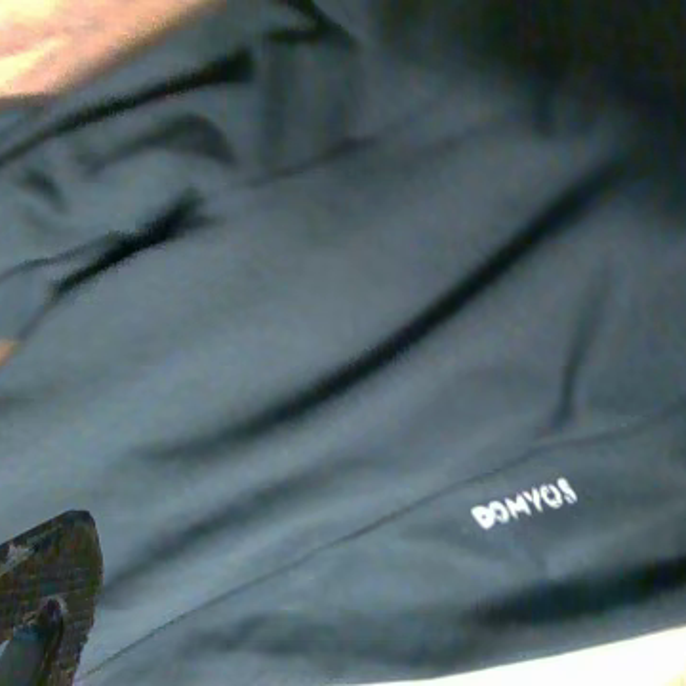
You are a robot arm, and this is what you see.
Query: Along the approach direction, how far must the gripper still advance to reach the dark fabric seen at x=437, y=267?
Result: That'd be 112 mm.
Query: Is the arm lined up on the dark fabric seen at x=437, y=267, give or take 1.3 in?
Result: Yes
